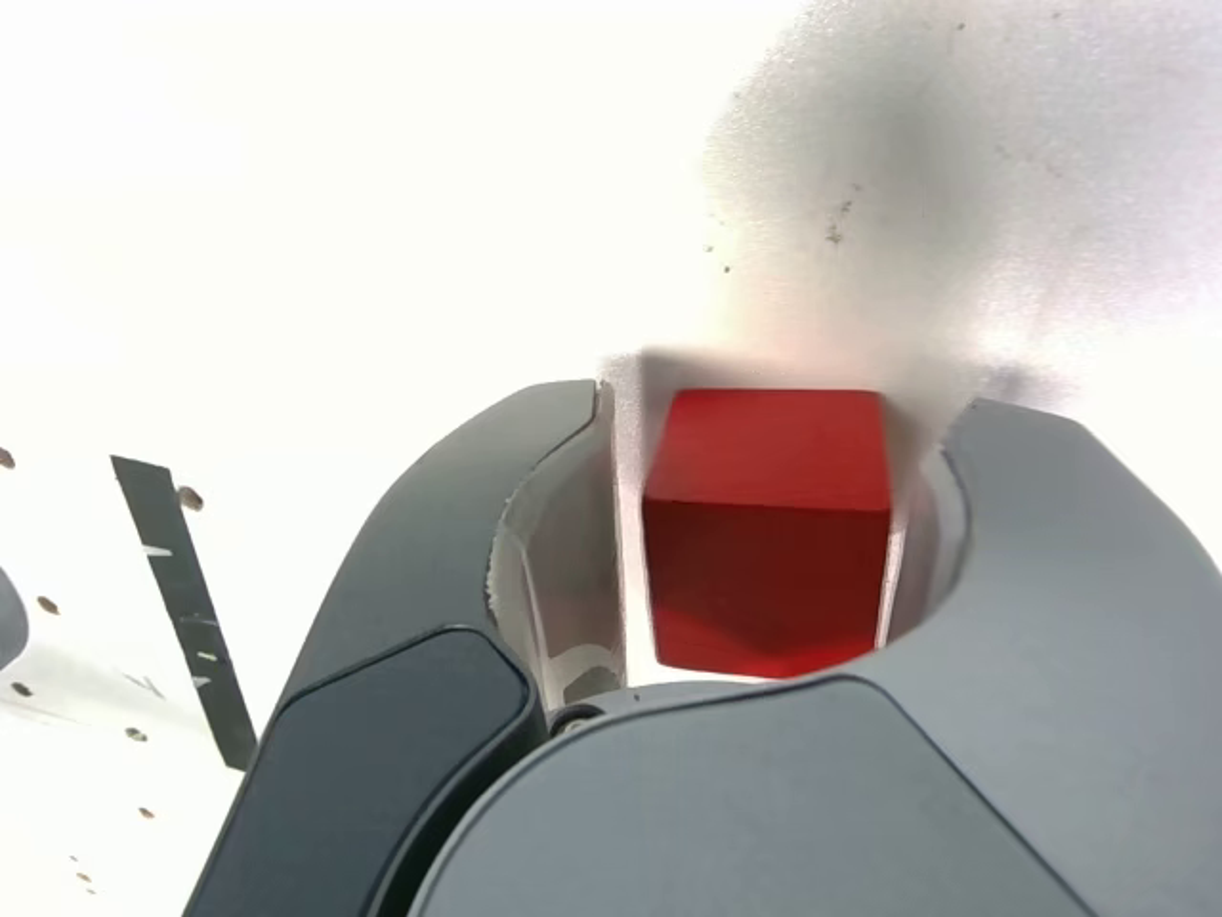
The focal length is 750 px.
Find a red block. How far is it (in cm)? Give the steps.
Pixel: (768, 537)
Opposite edges: (644, 533), (888, 533)
Apparent span = 888 − 644 = 244 px
Actual span ≈ 3.7 cm
Distance = focal length × actual span ÷ apparent span = 750 × 3.7 ÷ 244 = 11.4 cm
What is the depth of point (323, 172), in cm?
15.1
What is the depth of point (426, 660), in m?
0.072
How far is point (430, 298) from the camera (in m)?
0.160
